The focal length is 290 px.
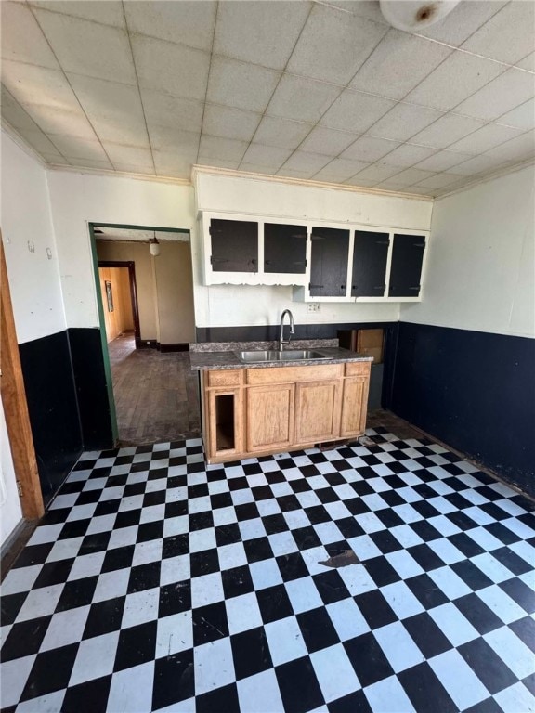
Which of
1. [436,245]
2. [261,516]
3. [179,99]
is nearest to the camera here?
[179,99]

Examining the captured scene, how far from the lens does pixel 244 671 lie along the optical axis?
3.58ft

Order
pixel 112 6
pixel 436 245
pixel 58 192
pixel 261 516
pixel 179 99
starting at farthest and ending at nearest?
1. pixel 436 245
2. pixel 58 192
3. pixel 261 516
4. pixel 179 99
5. pixel 112 6

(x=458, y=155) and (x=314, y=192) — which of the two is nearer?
(x=458, y=155)

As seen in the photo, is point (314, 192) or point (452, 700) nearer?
point (452, 700)

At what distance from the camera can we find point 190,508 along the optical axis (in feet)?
6.30

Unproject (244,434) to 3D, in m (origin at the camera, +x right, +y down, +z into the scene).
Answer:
(-0.19, 0.65, 2.43)

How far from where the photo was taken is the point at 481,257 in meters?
2.41

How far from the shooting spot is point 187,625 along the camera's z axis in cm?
124

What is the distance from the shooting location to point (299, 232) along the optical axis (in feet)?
8.36

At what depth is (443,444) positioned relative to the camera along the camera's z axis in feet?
9.07

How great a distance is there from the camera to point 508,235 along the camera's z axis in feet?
7.23

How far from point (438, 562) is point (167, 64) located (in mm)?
2730

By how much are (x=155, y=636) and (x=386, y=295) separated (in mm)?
2968

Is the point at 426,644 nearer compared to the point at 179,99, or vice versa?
the point at 426,644

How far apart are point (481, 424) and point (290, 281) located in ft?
6.61

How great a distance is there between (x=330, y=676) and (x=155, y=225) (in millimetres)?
3008

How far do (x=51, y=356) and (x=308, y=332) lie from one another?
7.36ft

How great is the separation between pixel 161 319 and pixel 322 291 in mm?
4917

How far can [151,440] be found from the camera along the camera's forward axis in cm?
280

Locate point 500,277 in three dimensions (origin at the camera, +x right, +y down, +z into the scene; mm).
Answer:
(1809, -618, 2266)

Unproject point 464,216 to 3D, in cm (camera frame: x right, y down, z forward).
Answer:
(173, -122, 255)

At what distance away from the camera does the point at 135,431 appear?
2986mm
